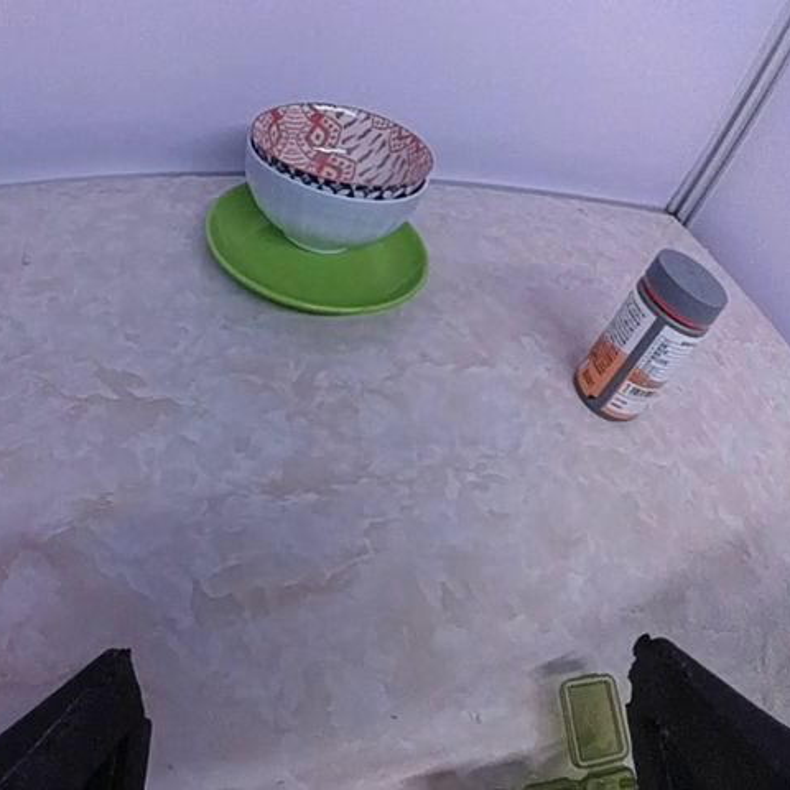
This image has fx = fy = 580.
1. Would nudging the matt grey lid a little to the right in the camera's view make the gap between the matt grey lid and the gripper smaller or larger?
larger
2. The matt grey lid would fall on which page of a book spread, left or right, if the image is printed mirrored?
left
